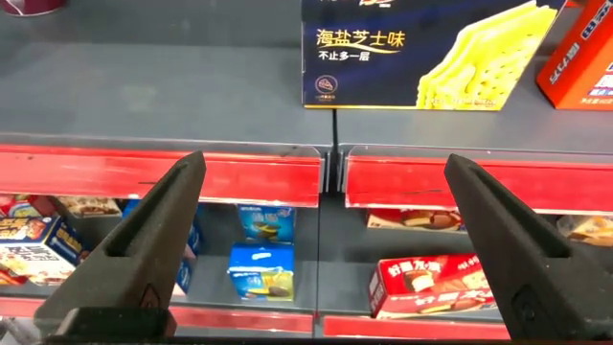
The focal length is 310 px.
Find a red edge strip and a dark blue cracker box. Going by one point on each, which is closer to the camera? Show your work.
Red edge strip: pixel (341, 326), depth: about 53.5 cm
Dark blue cracker box: pixel (261, 269), depth: about 45.8 cm
Comparison: 45.8 < 53.5
Closer: dark blue cracker box
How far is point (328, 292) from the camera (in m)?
0.559
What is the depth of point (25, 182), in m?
0.249
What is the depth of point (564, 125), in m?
0.234
